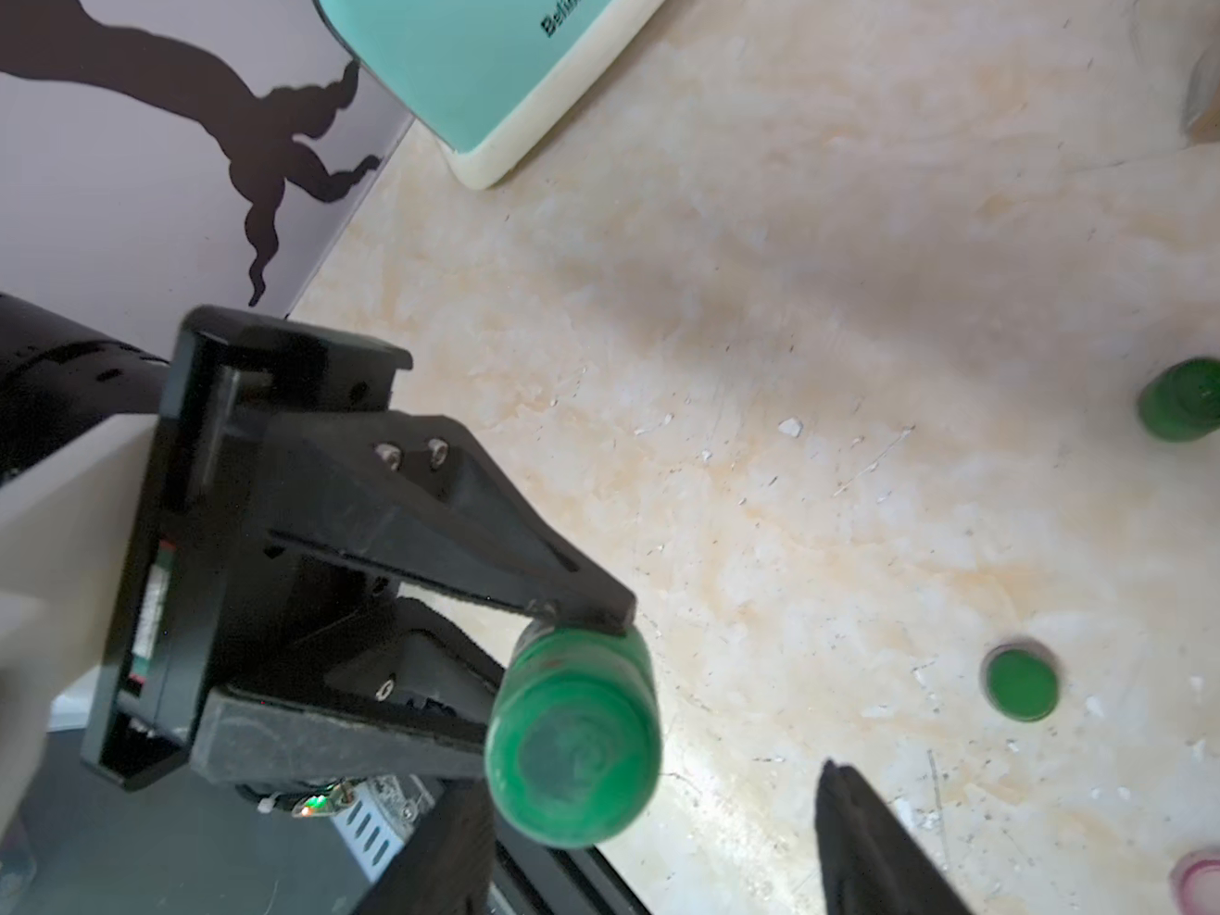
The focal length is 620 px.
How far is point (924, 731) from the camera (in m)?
0.325
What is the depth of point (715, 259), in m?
0.428
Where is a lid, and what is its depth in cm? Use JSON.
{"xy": [572, 750], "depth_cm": 11.7}
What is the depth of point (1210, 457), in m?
0.305
